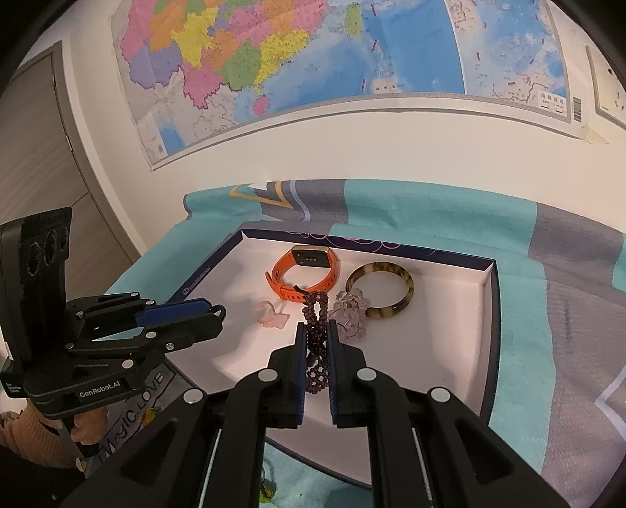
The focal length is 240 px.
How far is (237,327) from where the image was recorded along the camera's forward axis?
0.725 feet

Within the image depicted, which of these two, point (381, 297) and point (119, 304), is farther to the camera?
point (381, 297)

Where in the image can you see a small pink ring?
(272,314)

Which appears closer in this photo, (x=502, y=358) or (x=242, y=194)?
(x=502, y=358)

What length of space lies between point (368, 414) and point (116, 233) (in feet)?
4.973

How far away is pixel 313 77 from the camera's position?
23.1 cm

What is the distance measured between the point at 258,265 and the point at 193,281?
8.3cm

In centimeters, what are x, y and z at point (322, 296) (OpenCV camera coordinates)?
(0.5, 1.5, 13.4)

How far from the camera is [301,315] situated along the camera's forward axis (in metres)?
0.213

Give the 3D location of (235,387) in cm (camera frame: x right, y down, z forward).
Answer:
(-2.6, 4.0, 7.1)

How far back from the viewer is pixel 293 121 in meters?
0.292

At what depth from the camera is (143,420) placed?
152mm

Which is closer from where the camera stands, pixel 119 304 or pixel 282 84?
pixel 119 304

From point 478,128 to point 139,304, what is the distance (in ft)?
1.184

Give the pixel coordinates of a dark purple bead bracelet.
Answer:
[315,313]

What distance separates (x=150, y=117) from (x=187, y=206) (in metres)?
0.279

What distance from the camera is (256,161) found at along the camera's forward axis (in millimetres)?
375

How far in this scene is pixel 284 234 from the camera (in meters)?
0.275

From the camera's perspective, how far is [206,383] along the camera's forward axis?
179 mm
